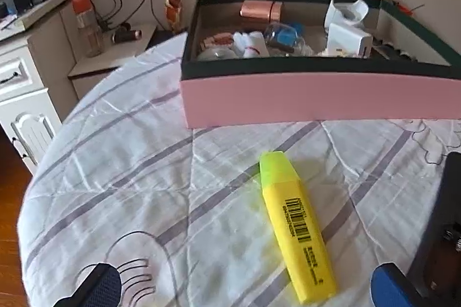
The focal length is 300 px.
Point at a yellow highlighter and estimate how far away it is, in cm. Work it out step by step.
Position in the image: (295, 227)
Edge pixels: (274, 233), (316, 219)
Size in pixels = √((316 − 274)² + (233 − 219)²) = 44 px
Actual size ≈ 2.6 cm
Depth = focal length × actual size / size in pixels = 300 × 2.6 / 44 = 17.7 cm
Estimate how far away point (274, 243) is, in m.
0.17
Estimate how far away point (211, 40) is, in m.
0.31
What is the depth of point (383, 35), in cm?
38.8
